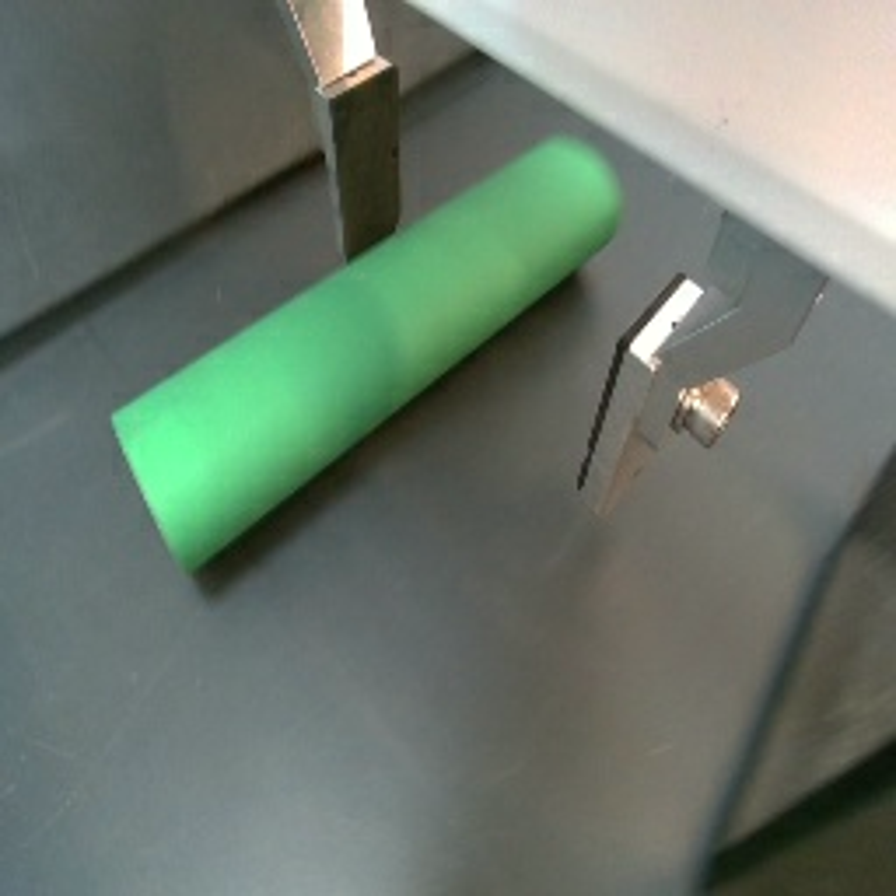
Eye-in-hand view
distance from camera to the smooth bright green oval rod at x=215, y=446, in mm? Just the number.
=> 123
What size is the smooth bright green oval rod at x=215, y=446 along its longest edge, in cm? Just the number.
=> 15.0
